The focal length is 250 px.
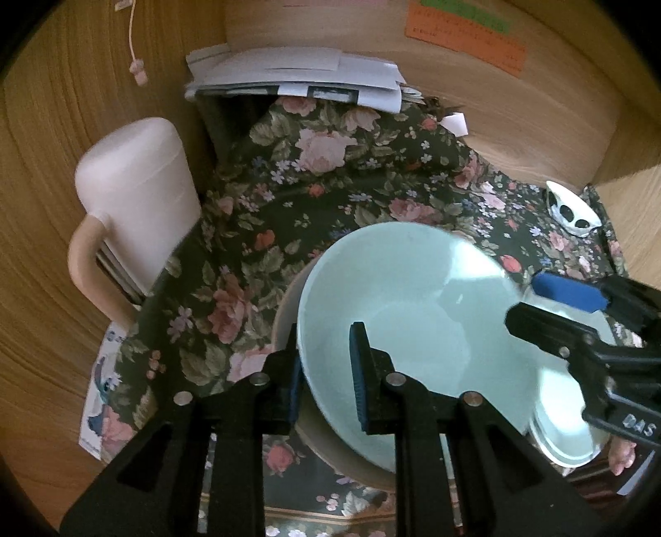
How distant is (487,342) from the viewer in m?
0.131

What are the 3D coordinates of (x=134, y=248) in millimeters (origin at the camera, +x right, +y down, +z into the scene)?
(-126, -12, 127)

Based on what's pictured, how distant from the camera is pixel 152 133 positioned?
106 mm

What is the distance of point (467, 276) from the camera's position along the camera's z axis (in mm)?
150

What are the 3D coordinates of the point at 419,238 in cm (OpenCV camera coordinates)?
(5.6, -1.8, 15.1)

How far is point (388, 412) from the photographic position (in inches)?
2.57

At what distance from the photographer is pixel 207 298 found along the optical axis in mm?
174

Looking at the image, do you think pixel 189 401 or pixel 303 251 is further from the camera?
pixel 303 251

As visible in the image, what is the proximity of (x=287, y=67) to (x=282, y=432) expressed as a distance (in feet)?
0.923

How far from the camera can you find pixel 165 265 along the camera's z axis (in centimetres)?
13.7

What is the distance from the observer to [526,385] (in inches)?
4.05

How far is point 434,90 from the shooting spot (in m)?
0.298

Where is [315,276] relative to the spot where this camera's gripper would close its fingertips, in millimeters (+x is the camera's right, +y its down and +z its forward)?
(-6, -30, -13)

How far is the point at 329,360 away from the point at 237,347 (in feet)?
0.282

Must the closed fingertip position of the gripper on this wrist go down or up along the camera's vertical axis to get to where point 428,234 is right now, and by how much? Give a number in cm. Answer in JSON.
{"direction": "up", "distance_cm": 5.5}

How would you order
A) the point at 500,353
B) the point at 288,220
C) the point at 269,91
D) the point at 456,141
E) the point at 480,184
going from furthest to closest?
1. the point at 480,184
2. the point at 456,141
3. the point at 288,220
4. the point at 269,91
5. the point at 500,353

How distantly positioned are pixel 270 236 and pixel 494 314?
20.4cm

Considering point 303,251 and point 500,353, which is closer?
point 500,353

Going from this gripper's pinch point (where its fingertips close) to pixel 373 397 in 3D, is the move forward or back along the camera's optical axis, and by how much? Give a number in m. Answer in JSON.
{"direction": "back", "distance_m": 0.059}

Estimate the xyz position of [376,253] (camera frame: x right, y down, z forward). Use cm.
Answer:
(2.7, -0.8, 14.5)

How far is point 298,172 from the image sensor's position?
25.8 centimetres

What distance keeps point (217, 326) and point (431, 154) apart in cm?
29.6

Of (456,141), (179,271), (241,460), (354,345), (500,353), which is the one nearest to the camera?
(241,460)

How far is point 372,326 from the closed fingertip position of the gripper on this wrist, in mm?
24

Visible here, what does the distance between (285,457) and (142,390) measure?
0.098 metres

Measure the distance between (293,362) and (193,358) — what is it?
11.9 centimetres
